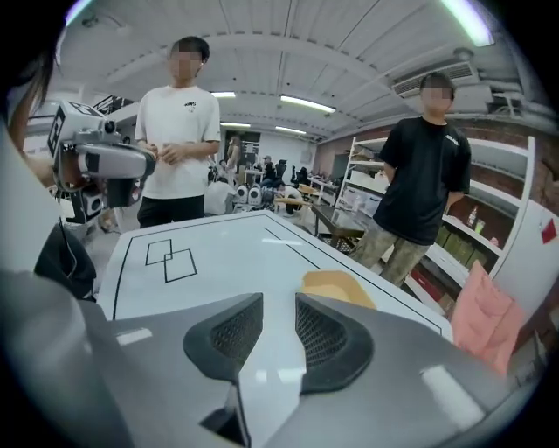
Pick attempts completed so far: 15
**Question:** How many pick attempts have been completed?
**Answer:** 15 pick attempts

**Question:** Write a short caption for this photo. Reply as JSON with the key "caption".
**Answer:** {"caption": "Two people stand by a white table in a busy workshop, seen from a gripper's camera"}

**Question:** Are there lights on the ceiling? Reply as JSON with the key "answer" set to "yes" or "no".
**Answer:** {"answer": "yes"}

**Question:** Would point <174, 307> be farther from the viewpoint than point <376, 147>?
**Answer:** No.

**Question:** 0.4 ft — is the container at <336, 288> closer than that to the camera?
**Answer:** No.

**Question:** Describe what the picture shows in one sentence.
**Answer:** A fisheye view past dark gripper fingers shows a white table with black line markings, two people standing behind it, and a large room with shelves and more people in the background.

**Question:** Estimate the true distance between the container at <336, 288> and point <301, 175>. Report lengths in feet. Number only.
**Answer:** 17

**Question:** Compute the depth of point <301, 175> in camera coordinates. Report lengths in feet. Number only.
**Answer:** 16

